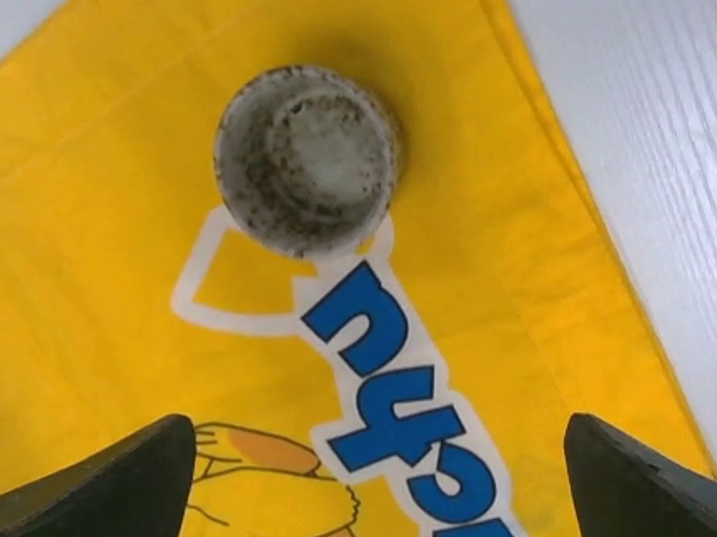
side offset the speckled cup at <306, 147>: 3.2 cm left
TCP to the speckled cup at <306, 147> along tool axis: 15.7 cm
